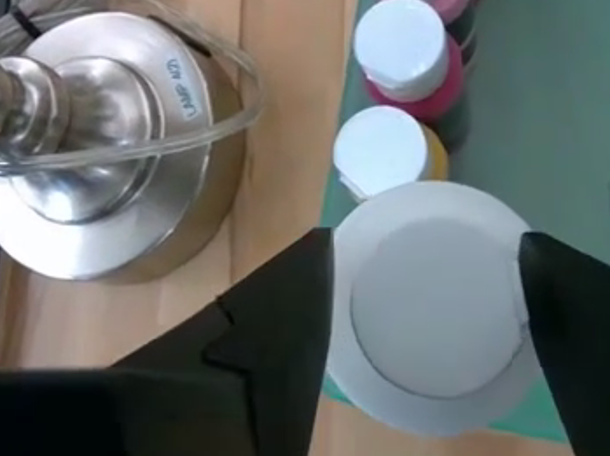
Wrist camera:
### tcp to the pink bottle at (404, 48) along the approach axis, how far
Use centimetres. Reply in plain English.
Ignoring sideways offset, the pink bottle at (404, 48) is ahead of the fingertips along the approach axis by 6.8 centimetres.

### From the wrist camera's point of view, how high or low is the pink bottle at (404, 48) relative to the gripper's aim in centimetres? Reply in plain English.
The gripper's vertical error to the pink bottle at (404, 48), expressed in its own frame, is 2.9 centimetres up.

